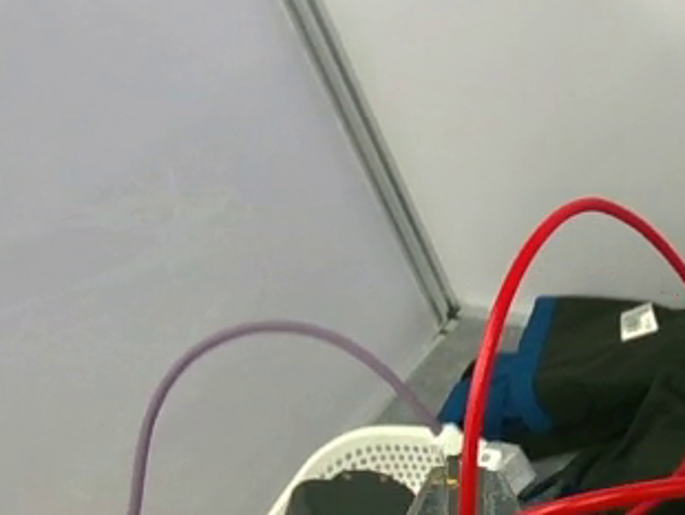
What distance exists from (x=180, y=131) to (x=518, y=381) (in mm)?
433

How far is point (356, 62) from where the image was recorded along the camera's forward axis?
104.5 cm

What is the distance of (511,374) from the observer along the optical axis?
2.773ft

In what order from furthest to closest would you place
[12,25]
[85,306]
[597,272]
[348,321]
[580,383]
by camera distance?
[348,321]
[597,272]
[85,306]
[12,25]
[580,383]

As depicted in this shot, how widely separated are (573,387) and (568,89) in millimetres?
293

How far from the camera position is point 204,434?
0.994m

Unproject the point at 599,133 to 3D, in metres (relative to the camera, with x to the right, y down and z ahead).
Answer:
(0.258, -0.124, 0.855)

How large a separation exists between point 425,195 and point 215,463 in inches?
16.40

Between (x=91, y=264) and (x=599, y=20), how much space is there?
0.535m

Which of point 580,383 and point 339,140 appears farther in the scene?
point 339,140

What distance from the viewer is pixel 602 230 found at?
932 millimetres

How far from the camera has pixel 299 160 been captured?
1.051 m

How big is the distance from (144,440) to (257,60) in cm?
42.9

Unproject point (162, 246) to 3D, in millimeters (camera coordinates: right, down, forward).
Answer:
(-182, -8, 944)

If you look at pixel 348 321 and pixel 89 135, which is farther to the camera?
pixel 348 321

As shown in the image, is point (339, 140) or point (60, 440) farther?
point (339, 140)

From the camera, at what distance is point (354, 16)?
998 millimetres

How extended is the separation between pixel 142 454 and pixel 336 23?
1.712 ft

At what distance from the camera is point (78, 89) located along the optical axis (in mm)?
879

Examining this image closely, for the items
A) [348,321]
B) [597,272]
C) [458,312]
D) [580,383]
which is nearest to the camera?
[580,383]

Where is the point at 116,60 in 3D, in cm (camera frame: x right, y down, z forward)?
(-21.2, -18.5, 90.0)

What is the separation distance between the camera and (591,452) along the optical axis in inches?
30.31

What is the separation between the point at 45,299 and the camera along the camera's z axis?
0.870m
